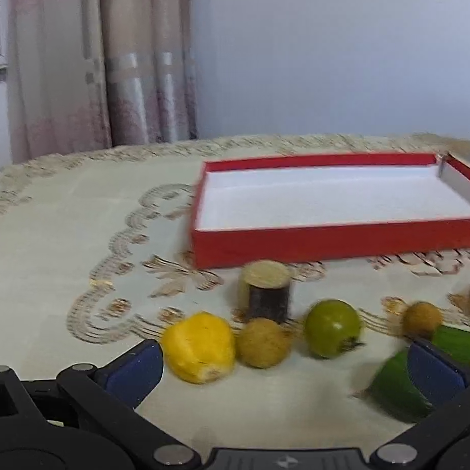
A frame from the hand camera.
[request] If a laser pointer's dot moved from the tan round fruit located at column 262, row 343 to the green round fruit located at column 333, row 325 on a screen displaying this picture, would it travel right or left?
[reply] right
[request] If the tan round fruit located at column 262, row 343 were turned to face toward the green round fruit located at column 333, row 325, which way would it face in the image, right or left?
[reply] right
